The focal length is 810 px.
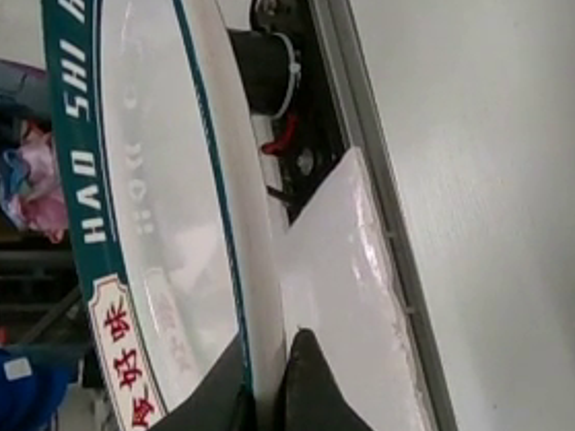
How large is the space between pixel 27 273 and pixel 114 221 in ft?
11.020

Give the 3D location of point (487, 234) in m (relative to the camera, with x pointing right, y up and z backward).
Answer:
(0.104, -0.010, -0.419)

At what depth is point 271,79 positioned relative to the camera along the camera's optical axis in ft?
1.981

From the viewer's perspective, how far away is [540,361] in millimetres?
377

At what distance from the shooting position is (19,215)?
2630 mm

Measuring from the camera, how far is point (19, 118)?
2.691 m

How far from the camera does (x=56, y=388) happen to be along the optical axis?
3.845 ft

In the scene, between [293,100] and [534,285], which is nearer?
[534,285]

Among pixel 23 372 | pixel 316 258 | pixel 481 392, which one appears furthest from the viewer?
pixel 23 372

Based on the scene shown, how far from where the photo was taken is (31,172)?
8.297 feet

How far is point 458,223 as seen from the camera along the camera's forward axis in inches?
17.41

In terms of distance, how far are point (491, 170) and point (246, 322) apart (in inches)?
12.75

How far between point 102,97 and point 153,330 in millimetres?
72

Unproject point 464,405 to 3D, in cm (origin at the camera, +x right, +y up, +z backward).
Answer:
(9.6, -10.3, -43.0)

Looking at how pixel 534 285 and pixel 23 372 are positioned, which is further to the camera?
pixel 23 372

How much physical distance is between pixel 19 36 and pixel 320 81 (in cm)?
20.8

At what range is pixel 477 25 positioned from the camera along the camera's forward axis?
1.423 ft

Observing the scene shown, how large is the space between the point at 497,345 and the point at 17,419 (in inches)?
35.22

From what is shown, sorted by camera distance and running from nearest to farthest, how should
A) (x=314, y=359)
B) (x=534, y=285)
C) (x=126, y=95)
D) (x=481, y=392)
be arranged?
(x=314, y=359)
(x=126, y=95)
(x=534, y=285)
(x=481, y=392)

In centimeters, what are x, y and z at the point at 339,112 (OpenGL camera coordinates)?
(3.6, 7.1, -56.2)

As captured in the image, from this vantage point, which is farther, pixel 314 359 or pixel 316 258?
pixel 316 258

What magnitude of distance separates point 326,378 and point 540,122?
301 millimetres

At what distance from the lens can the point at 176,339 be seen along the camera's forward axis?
9.41 inches
